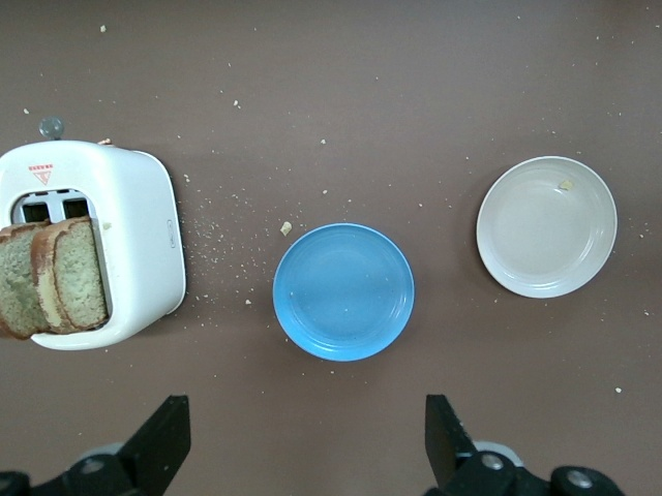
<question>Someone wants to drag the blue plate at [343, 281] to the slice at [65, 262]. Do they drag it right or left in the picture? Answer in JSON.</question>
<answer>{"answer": "left"}</answer>
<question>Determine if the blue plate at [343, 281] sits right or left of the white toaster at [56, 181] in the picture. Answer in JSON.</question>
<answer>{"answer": "right"}</answer>
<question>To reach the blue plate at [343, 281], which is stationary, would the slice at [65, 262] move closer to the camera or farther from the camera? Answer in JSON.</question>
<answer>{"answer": "farther"}</answer>
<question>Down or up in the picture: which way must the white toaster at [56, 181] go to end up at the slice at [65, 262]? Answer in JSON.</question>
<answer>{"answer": "down"}</answer>
